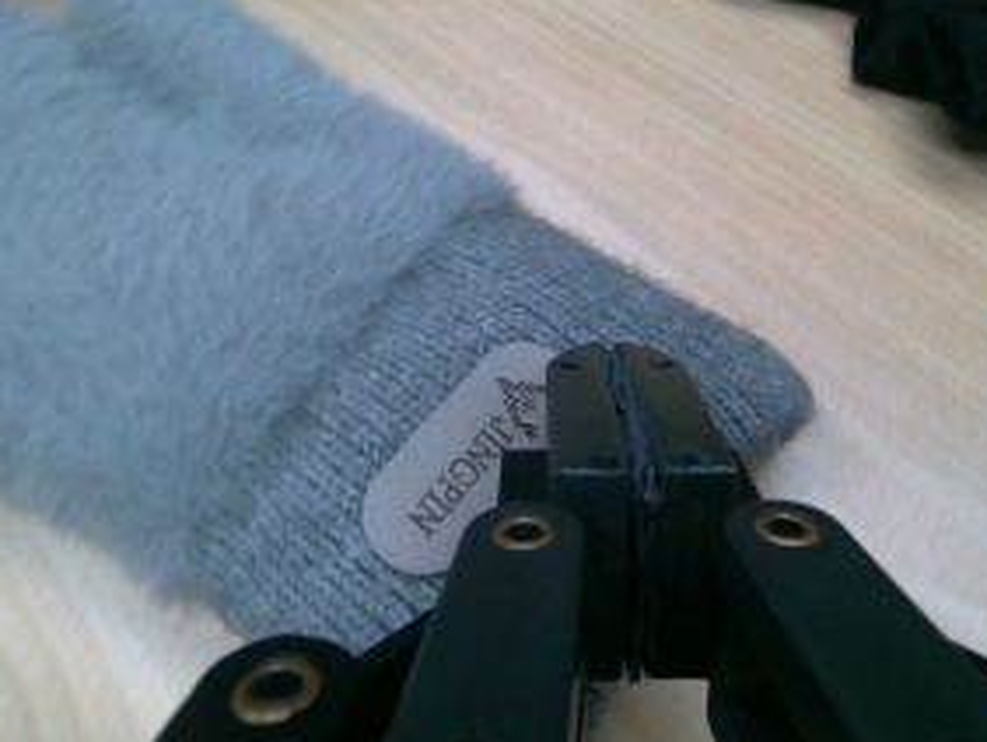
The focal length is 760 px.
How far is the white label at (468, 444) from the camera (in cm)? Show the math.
Real span ≈ 4.0 cm
Opposite edges: (384, 557), (542, 347)
Span in pixels = √((542 − 384)² + (557 − 347)²) = 263 px
Distance = focal length × real span / span in pixels = 760 × 4.0 / 263 = 11.6 cm
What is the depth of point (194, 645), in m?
0.114
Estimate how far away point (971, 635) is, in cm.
12.0
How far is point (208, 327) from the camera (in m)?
0.126
